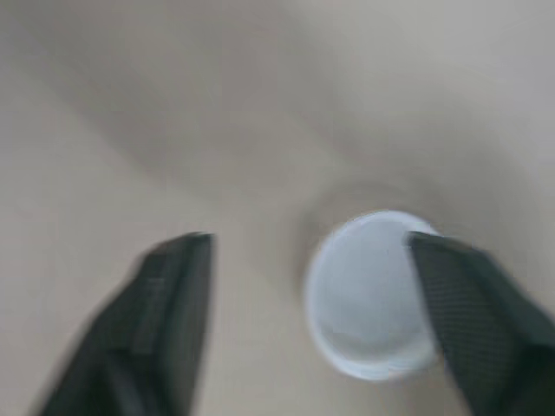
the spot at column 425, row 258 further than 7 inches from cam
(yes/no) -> no
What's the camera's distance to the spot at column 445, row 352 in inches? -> 3.1
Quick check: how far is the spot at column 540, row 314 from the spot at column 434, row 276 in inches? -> 1.0
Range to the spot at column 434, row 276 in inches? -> 3.4
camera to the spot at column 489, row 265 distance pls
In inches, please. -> 2.9
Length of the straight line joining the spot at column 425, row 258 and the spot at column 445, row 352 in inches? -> 0.9
